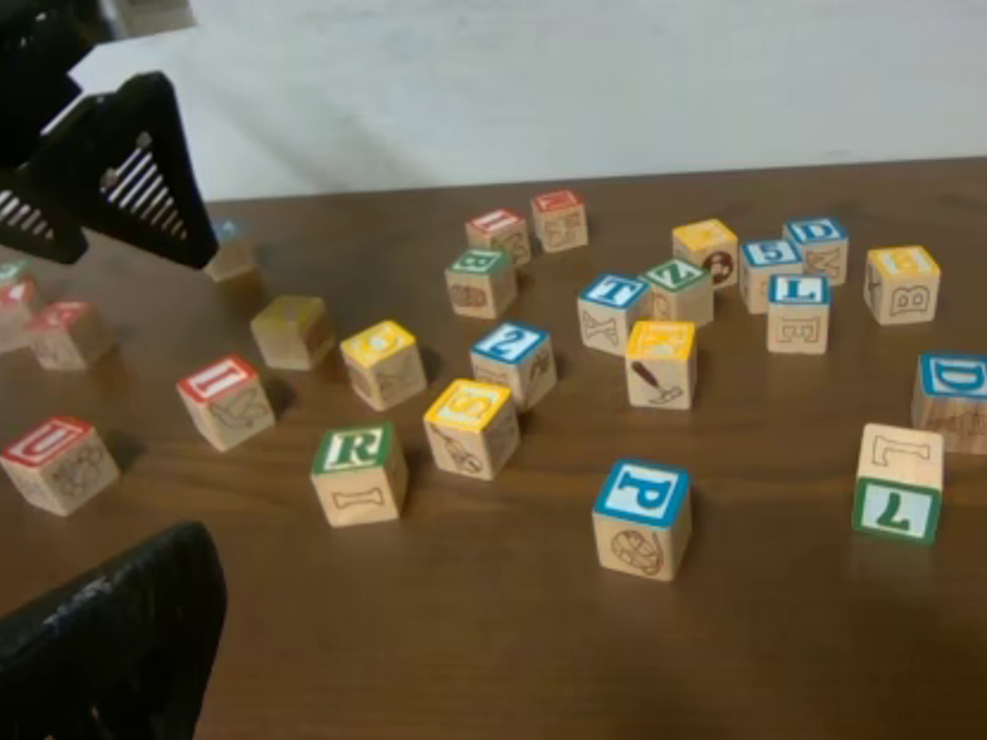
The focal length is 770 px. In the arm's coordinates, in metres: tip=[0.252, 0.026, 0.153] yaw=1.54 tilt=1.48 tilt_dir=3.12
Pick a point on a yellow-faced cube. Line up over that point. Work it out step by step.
Yellow-faced cube: pixel (472, 417)
Where the gripper would land: below the picture
Offset right in the picture ≈ -0.072 m
Offset up in the picture ≈ 0.199 m
Picture right, in the arm's axes = (cos(yaw), sin(yaw)) = (cos(1.54), sin(1.54)) = (0.031, 1.000)
Picture up, in the arm's axes = (-sin(yaw), cos(yaw)) = (-1.000, 0.031)
Move = offset right × picture right + offset up × picture up = -0.072 × (0.031, 1.000) + 0.199 × (-1.000, 0.031) = (-0.201, -0.066) m
Target = tip + move = (0.252, 0.026) + (-0.201, -0.066) = (0.051, -0.040) m
Length of the move = √((-0.201)² + (-0.066)²) = 0.212 m
Lined up before moving (within 0.02 m)? 0.212 ≥ 0.02, so no
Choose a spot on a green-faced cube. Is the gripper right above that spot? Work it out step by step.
Green-faced cube: pixel (360, 477)
Where the gripper would land: below the picture
Offset right in the picture ≈ -0.116 m
Offset up in the picture ≈ 0.173 m
Picture right, in the arm's axes = (cos(yaw), sin(yaw)) = (cos(1.54), sin(1.54)) = (0.031, 1.000)
Picture up, in the arm's axes = (-sin(yaw), cos(yaw)) = (-1.000, 0.031)
Move = offset right × picture right + offset up × picture up = -0.116 × (0.031, 1.000) + 0.173 × (-1.000, 0.031) = (-0.177, -0.111) m
Target = tip + move = (0.252, 0.026) + (-0.177, -0.111) = (0.075, -0.085) m
Length of the move = √((-0.177)² + (-0.111)²) = 0.209 m
Lined up (within 0.02 m)? 0.209 ≥ 0.02, so no
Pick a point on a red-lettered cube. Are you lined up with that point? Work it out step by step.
Red-lettered cube: pixel (58, 465)
Where the gripper would land: below the picture
Offset right in the picture ≈ -0.259 m
Offset up in the picture ≈ 0.193 m
Picture right, in the arm's axes = (cos(yaw), sin(yaw)) = (cos(1.54), sin(1.54)) = (0.031, 1.000)
Picture up, in the arm's axes = (-sin(yaw), cos(yaw)) = (-1.000, 0.031)
Move = offset right × picture right + offset up × picture up = -0.259 × (0.031, 1.000) + 0.193 × (-1.000, 0.031) = (-0.201, -0.253) m
Target = tip + move = (0.252, 0.026) + (-0.201, -0.253) = (0.051, -0.227) m
Length of the move = √((-0.201)² + (-0.253)²) = 0.323 m
Lined up (within 0.02 m)? 0.323 ≥ 0.02, so no
